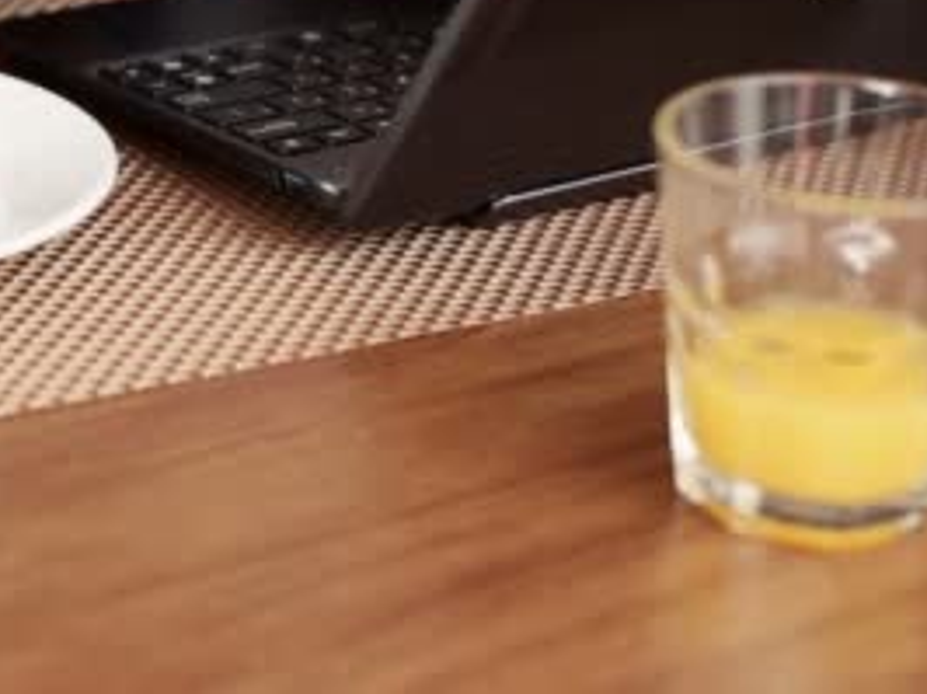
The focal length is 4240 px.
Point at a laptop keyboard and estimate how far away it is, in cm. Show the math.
Position in the image: (287, 85)
Edge pixels: (102, 78), (416, 74)
Apparent size = √((416 - 102)² + (78 - 74)²) = 314 px
Real size ≈ 8.4 cm
Distance = focal length × real size / apparent size = 4240 × 8.4 / 314 = 113.4 cm
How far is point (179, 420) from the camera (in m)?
0.963
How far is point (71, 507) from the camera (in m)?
0.926
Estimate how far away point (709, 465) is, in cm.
92.2
